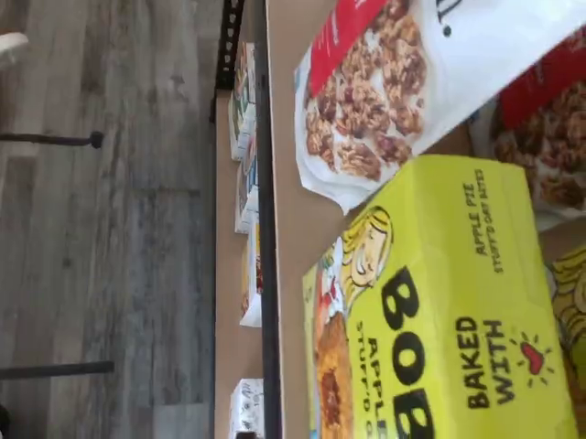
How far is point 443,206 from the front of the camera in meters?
0.20

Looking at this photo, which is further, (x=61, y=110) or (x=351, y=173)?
(x=61, y=110)

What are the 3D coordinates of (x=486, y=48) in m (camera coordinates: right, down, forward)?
(0.074, -0.072, 0.221)

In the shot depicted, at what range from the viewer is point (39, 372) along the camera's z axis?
956 mm

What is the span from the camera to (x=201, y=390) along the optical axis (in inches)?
39.28

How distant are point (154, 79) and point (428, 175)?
1.16 meters

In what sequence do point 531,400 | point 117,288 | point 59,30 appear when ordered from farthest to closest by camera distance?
point 59,30
point 117,288
point 531,400

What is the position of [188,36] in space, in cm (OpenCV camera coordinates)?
(-26.7, -45.9, 131.6)

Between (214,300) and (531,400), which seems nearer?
(531,400)

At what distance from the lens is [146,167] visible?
3.781 ft

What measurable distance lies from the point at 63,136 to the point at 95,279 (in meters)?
0.32

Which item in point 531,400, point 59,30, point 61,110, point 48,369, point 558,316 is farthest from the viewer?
point 59,30

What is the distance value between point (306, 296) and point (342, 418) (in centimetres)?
8.9

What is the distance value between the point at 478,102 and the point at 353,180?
108mm

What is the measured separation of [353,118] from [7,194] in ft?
3.20

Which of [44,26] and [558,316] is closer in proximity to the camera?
[558,316]

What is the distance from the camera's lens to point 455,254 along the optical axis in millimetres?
190

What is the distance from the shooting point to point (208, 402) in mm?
992

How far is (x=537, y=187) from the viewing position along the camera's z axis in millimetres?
346

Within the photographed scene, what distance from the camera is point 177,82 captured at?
1256mm

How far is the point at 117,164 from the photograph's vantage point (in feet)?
3.75

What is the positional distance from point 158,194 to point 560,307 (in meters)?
0.96

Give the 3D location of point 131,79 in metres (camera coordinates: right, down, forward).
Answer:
(-0.377, -0.335, 1.236)
